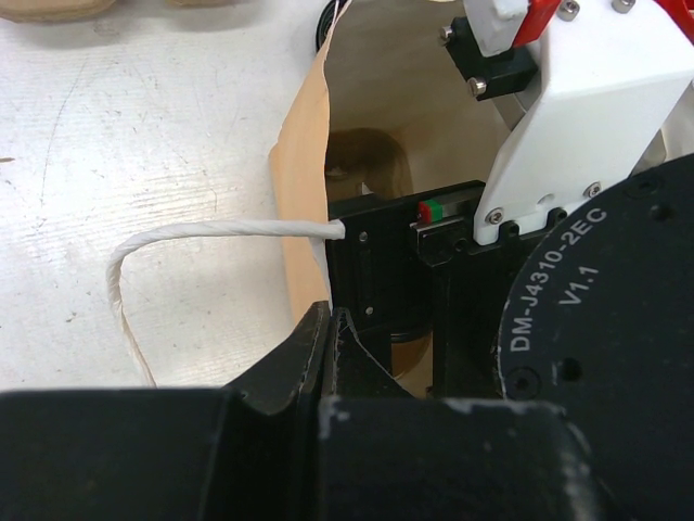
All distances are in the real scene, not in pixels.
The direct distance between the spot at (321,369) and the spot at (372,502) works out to 6.1 centimeters.
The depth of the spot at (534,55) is 11.1 centimeters.
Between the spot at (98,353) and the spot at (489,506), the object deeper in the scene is the spot at (98,353).
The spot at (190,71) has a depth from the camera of 36.1 centimeters.
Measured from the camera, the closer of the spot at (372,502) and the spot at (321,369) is the spot at (372,502).
